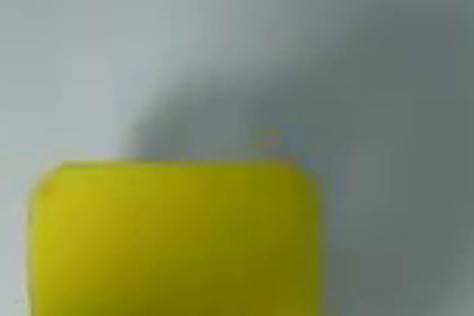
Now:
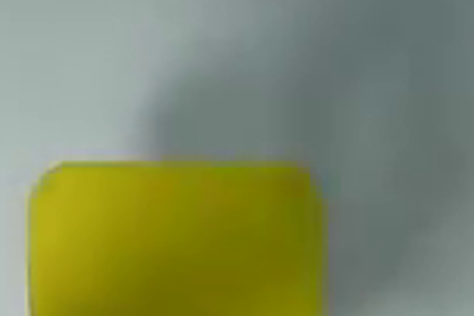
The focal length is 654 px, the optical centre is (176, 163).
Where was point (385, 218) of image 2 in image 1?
[397, 247]
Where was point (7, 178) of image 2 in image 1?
[16, 165]
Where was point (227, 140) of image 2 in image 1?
[247, 152]
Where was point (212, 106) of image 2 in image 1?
[235, 115]
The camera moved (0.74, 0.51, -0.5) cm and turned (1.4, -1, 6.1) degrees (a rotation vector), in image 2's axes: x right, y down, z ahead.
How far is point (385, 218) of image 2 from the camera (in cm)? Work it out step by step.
Same point in image 1: (397, 247)
Lens distortion: too large to triangulate
Estimated depth ≈ 17.2 cm
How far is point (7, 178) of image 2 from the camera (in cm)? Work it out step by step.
Same point in image 1: (16, 165)
Lens distortion: small
With the camera's turn undone = (16, 165) rotated by (-1.4, 1, -6.1) degrees = (30, 197)
Shift in x = 30 − 7 = 23 px
Pixels from centre = 30 − 176 = -146 px
Depth = (focal length × move right − pixels from centre × move ahead) / shift = (654 × 0.74 − (-146) × (-0.5)) / 23 = (483.96 − 73) / 23 = 410.96 / 23 = 17.9 cm
